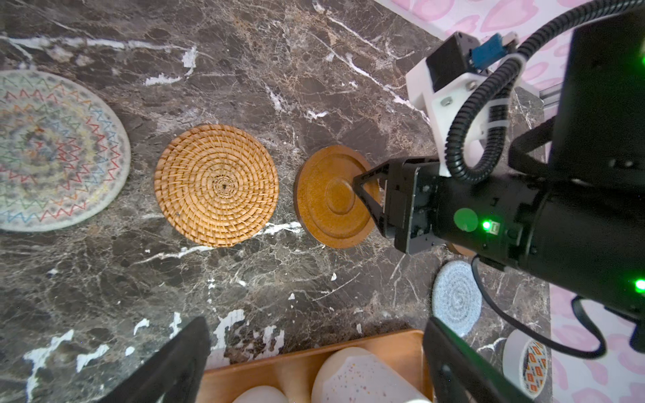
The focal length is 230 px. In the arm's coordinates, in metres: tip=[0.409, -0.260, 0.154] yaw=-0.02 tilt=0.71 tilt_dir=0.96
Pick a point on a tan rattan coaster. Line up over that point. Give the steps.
Tan rattan coaster: at (216, 175)
Going straight down, the gripper lands at: (249, 271)
Offset right in the picture ~ -0.033 m
Offset up in the picture ~ 0.085 m
Picture right, in the arm's axes = (cos(yaw), sin(yaw)) = (cos(-0.02), sin(-0.02)) = (1.000, -0.020)
Picture up, in the arm's axes = (-sin(yaw), cos(yaw)) = (0.020, 1.000)
Move = offset right * picture right + offset up * picture up = -0.033 * (1.000, -0.020) + 0.085 * (0.020, 1.000) = (-0.031, 0.086) m
New position = tip + move = (0.409, -0.260) + (-0.031, 0.086) = (0.378, -0.174) m
Distance to move = sqrt((-0.031)**2 + 0.086**2) = 0.091 m
Already lined up (within 0.02 m)? 0.091 >= 0.02, so no
